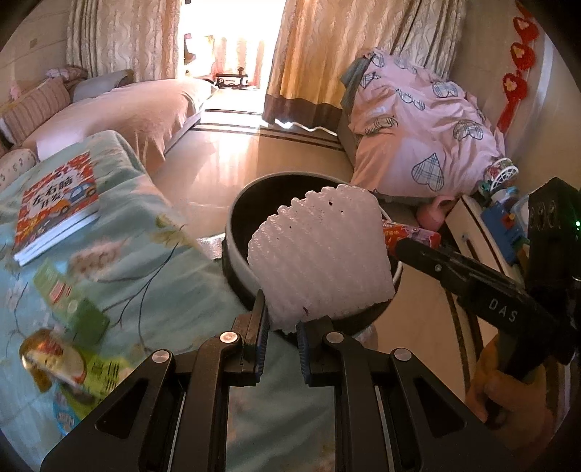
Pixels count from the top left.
- estimated depth of point 446,167: 808 mm
- distance from point 117,126 to point 203,248: 903 mm
- depth offset point 117,126 relative to point 203,248: 448 mm
- straight-line distance point 323,235 to point 327,69: 1771 mm
